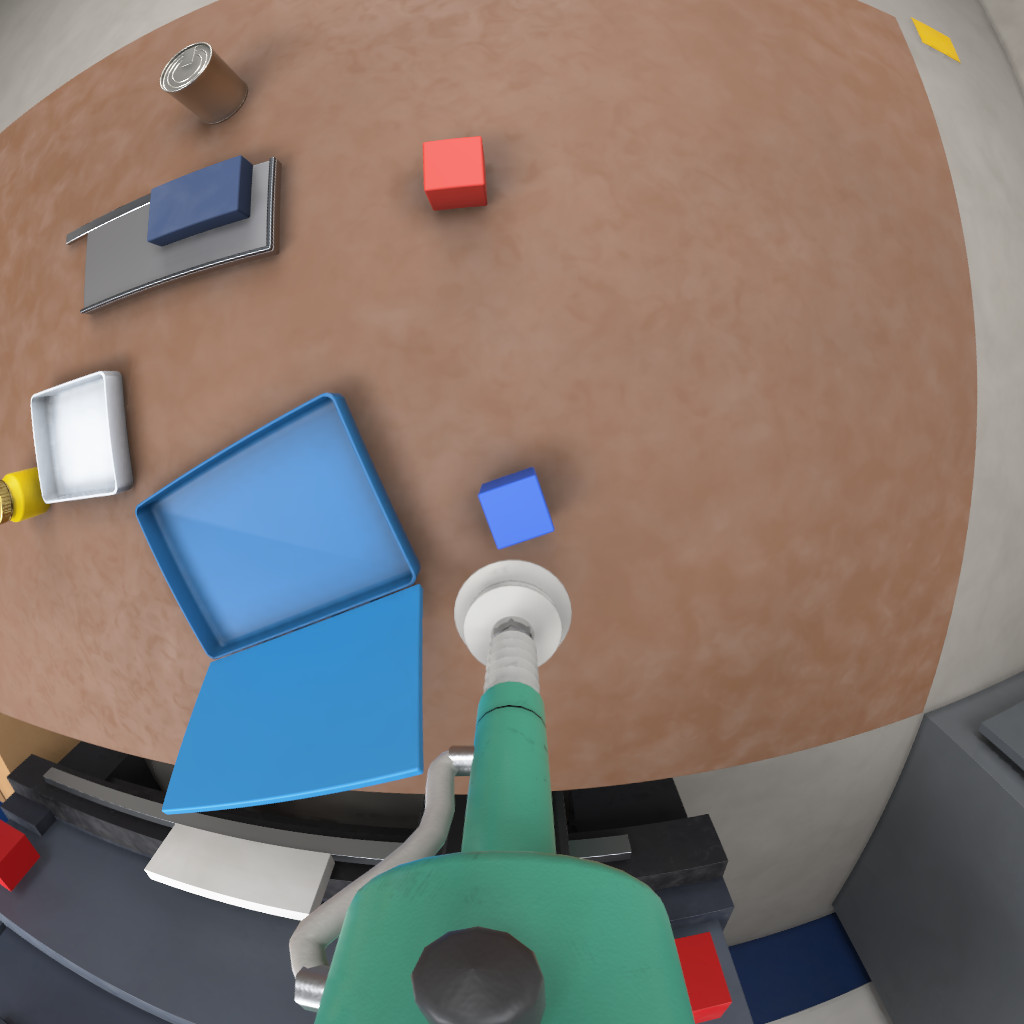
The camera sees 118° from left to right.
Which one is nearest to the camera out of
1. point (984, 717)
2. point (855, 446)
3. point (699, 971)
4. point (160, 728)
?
point (855, 446)

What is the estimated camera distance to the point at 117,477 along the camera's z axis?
398mm

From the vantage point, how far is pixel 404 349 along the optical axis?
0.40 m

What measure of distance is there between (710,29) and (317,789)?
2.536 feet

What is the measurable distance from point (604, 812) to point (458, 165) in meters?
1.48

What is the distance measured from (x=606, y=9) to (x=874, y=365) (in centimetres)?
46.5

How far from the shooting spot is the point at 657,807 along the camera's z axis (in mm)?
1218

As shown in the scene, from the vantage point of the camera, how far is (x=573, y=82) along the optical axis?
13.44 inches

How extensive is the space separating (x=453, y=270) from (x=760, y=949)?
10.532 feet

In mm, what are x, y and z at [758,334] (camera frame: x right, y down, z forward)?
(226, -163, 397)

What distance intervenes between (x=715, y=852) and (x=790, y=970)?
1.96 meters

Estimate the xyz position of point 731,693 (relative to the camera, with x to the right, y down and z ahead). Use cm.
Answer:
(23.9, 19.8, 48.0)

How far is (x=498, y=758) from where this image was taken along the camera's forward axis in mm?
96

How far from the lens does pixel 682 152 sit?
0.36 meters

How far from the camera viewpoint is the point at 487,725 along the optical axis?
0.11m

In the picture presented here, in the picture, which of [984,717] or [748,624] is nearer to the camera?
[748,624]

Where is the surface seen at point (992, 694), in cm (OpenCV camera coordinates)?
(214.1, 81.3, 135.8)

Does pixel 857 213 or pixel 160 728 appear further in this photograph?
pixel 160 728

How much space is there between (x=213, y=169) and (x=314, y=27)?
210 millimetres

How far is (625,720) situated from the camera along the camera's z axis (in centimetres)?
48.6

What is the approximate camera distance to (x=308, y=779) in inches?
11.15

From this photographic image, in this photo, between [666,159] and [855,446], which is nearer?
[666,159]

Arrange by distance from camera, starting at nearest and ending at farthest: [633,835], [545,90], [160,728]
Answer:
[545,90] < [160,728] < [633,835]
